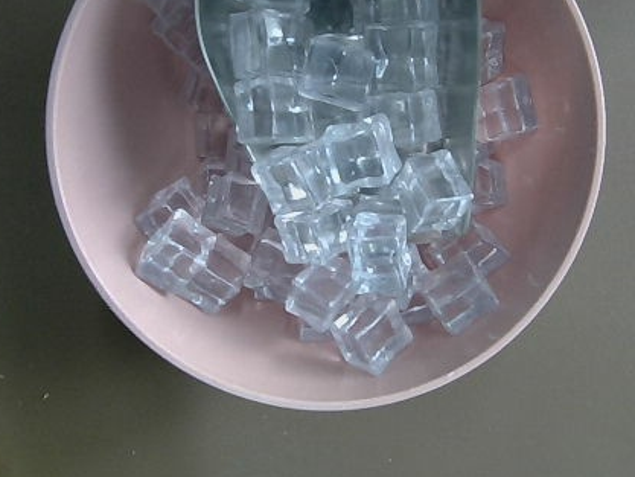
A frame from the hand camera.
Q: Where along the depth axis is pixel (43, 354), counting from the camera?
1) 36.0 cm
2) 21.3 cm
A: 1
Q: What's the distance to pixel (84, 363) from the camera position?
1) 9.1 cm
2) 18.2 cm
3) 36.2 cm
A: 3
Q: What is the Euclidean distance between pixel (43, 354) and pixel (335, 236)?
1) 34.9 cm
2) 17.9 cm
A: 2
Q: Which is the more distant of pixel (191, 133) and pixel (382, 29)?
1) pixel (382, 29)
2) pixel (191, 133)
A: 2
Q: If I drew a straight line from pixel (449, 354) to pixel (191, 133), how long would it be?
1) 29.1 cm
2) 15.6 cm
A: 2
